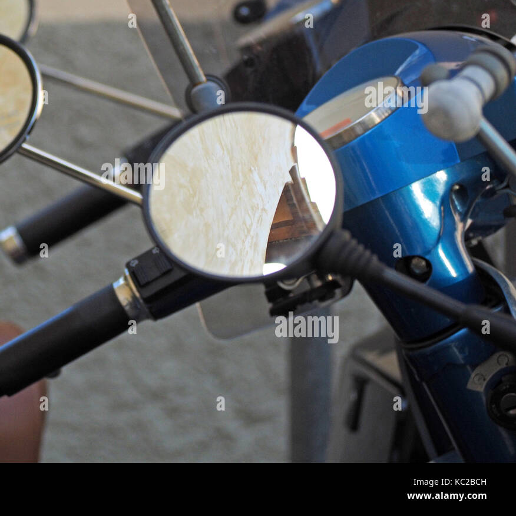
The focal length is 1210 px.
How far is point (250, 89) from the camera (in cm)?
77.9
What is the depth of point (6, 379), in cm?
67.0
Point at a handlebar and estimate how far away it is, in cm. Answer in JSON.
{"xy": [53, 344], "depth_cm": 67.4}
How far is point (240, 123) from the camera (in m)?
0.605
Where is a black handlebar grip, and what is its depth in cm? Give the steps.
Position in the image: (70, 211)
Edges: (9, 255), (173, 125)
Apparent size = √((173 - 9)² + (255 - 125)²) = 209 px
Real size ≈ 15.4 cm
Distance = focal length · real size / apparent size = 1210 · 15.4 / 209 = 89.2 cm
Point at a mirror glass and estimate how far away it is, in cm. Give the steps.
Position in the image: (240, 194)
Edges: (147, 220), (332, 168)
Apparent size = √((332 - 147)² + (220 - 168)²) = 192 px
Real size ≈ 9.7 cm
Distance = focal length · real size / apparent size = 1210 · 9.7 / 192 = 61.1 cm
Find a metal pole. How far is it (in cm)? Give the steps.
Position in the image: (112, 93)
Edges: (40, 69), (182, 118)
Apparent size = √((182 - 40)² + (118 - 69)²) = 150 px
Real size ≈ 11.3 cm
Distance = focal length · real size / apparent size = 1210 · 11.3 / 150 = 91.2 cm
